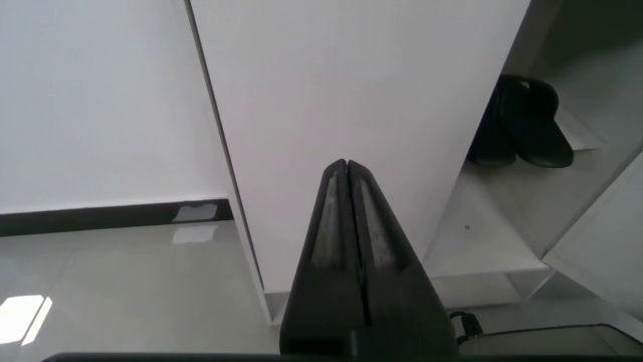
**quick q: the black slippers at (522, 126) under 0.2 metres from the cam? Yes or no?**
No

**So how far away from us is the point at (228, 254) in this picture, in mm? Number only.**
715

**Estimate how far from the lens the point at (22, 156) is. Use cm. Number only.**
61.2

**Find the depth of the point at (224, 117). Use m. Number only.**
0.268

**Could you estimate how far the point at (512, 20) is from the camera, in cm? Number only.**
23.8

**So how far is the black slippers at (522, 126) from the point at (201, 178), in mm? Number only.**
581

